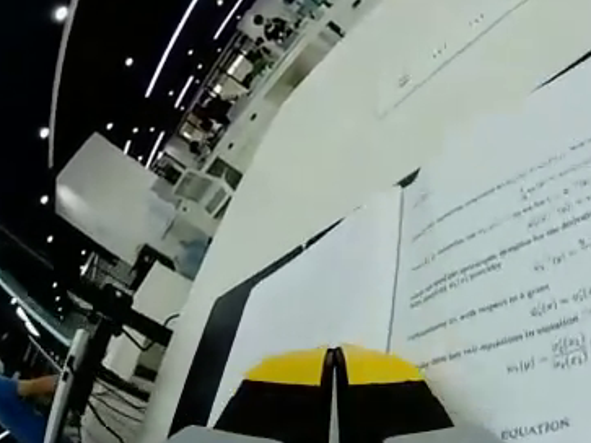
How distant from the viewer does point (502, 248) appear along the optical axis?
115 mm

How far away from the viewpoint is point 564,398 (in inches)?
2.54

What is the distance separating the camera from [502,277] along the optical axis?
10.9 centimetres

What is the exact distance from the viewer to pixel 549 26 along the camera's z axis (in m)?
0.154

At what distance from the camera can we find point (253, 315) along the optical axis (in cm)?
30.4

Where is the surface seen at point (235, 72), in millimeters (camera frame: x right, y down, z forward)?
(-1025, -2416, 5218)

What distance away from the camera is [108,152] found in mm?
4318

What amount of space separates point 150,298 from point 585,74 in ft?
6.718

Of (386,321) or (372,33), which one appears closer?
(386,321)

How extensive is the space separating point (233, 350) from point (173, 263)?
13.209 ft

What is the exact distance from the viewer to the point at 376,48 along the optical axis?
490 mm

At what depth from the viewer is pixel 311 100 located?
0.685 meters

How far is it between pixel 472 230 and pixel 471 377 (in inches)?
2.53

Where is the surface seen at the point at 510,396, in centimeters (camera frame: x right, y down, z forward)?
(6.4, 5.5, 8.1)

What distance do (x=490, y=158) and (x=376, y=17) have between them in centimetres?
68.3

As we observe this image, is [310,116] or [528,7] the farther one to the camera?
[310,116]

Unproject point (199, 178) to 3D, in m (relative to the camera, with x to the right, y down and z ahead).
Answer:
(-0.905, -0.395, 3.133)

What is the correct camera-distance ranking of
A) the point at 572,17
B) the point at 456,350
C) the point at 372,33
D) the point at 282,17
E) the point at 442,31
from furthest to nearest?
the point at 282,17 → the point at 372,33 → the point at 442,31 → the point at 572,17 → the point at 456,350

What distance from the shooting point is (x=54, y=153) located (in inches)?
146.58

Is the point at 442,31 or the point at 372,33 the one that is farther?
the point at 372,33

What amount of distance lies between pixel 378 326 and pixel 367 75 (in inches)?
15.44

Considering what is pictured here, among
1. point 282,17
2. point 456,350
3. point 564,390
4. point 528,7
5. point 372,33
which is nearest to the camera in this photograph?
point 564,390

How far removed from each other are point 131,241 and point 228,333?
427.5cm
